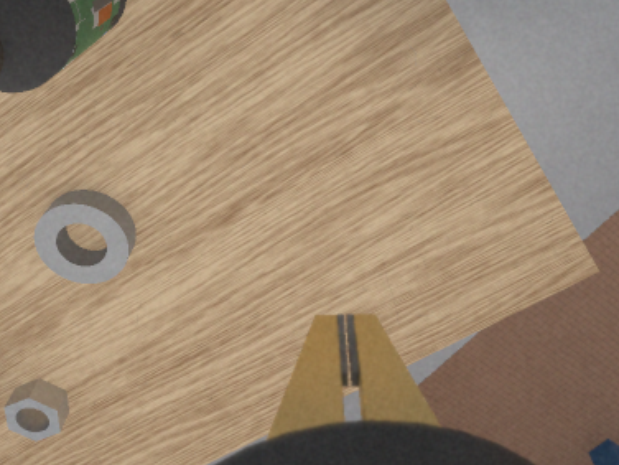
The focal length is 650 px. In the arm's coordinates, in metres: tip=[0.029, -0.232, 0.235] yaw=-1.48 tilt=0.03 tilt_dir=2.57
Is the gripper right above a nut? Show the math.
Nut: pixel (33, 419)
Where the gripper would land: (331, 78)
Error right in the image ~ -0.227 m
Error up in the image ~ -0.263 m
Image right, in the arm's axes = (cos(yaw), sin(yaw)) = (cos(-1.48), sin(-1.48)) = (0.091, -0.996)
Image up, in the arm's axes = (-sin(yaw), cos(yaw)) = (0.996, 0.091)
Move = error right * image right + error up * image up = -0.227 * (0.091, -0.996) + (-0.263) * (0.996, 0.091) = (-0.283, 0.202) m
Goal = tip + move = (0.029, -0.232) + (-0.283, 0.202) = (-0.254, -0.030) m
Distance to move = sqrt((-0.283)**2 + 0.202**2) = 0.348 m
Lined up (within 0.02 m)? 0.348 >= 0.02, so no
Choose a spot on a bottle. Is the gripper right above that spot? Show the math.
Bottle: pixel (15, 17)
Where the gripper would land: (331, 78)
Error right in the image ~ -0.124 m
Error up in the image ~ 0.061 m
Image right, in the arm's axes = (cos(yaw), sin(yaw)) = (cos(-1.48), sin(-1.48)) = (0.091, -0.996)
Image up, in the arm's axes = (-sin(yaw), cos(yaw)) = (0.996, 0.091)
Move = error right * image right + error up * image up = -0.124 * (0.091, -0.996) + 0.061 * (0.996, 0.091) = (0.049, 0.129) m
Goal = tip + move = (0.029, -0.232) + (0.049, 0.129) = (0.078, -0.103) m
Distance to move = sqrt(0.049**2 + 0.129**2) = 0.138 m
Lined up (within 0.02 m)? 0.138 >= 0.02, so no
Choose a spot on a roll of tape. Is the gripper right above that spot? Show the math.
Roll of tape: pixel (74, 254)
Where the gripper would land: (331, 78)
Error right in the image ~ -0.168 m
Error up in the image ~ -0.114 m
Image right, in the arm's axes = (cos(yaw), sin(yaw)) = (cos(-1.48), sin(-1.48)) = (0.091, -0.996)
Image up, in the arm's axes = (-sin(yaw), cos(yaw)) = (0.996, 0.091)
Move = error right * image right + error up * image up = -0.168 * (0.091, -0.996) + (-0.114) * (0.996, 0.091) = (-0.129, 0.157) m
Goal = tip + move = (0.029, -0.232) + (-0.129, 0.157) = (-0.100, -0.075) m
Distance to move = sqrt((-0.129)**2 + 0.157**2) = 0.203 m
Lined up (within 0.02 m)? 0.203 >= 0.02, so no
